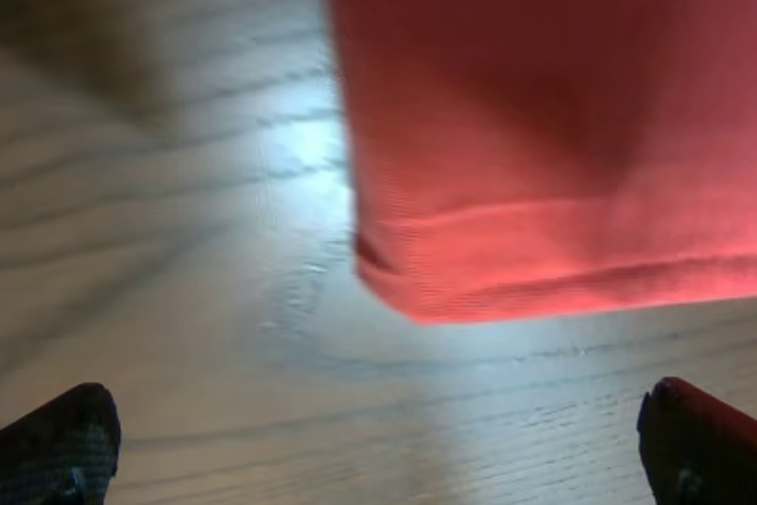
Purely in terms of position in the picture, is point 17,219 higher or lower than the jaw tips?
higher
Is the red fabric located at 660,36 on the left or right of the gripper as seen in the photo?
right
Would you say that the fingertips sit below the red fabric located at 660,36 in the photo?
yes
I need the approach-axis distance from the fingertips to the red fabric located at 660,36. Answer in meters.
0.052 m
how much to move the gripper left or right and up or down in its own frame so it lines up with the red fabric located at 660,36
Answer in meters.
right: 0.056 m, up: 0.047 m
